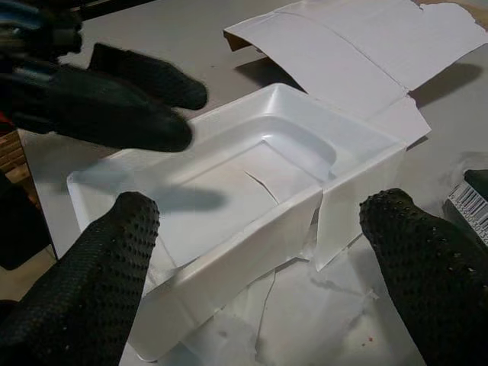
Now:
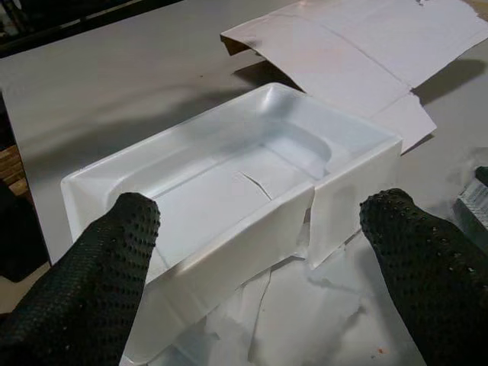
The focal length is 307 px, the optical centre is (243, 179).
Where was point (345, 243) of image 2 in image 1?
[348, 246]
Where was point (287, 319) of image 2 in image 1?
[292, 319]
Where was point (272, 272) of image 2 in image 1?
[277, 273]
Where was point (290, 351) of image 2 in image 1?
[295, 351]
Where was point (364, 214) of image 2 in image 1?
on the gripper
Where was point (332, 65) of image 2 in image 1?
[336, 66]
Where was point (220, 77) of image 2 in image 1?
[223, 74]
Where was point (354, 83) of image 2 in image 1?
[358, 85]
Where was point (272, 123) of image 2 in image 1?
[276, 123]
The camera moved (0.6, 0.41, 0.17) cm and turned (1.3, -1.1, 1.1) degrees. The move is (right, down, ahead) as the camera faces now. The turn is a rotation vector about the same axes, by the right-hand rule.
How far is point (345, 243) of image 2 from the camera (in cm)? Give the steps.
Match in image 1: (348, 246)
Lens distortion: small
Without the rotation = (348, 246) rotated by (-1.3, 1.1, -1.1) degrees = (357, 252)
Shift in x = 357 - 345 = 12 px
Pixels from centre = 357 - 243 = 114 px
Depth = (focal length * move right - pixels from centre * move ahead) / shift = (307 * 0.6 - 114 * 0.17) / 12 = (184.2 - 19.38) / 12 = 164.82 / 12 = 13.7 cm
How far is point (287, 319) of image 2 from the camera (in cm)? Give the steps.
Match in image 1: (292, 319)
Lens distortion: small
Without the rotation = (292, 319) rotated by (-1.3, 1.1, -1.1) degrees = (301, 327)
Shift in x = 301 - 287 = 14 px
Pixels from centre = 301 - 243 = 58 px
Depth = (focal length * move right - pixels from centre * move ahead) / shift = (307 * 0.6 - 58 * 0.17) / 14 = (184.2 - 9.86) / 14 = 174.34 / 14 = 12.5 cm
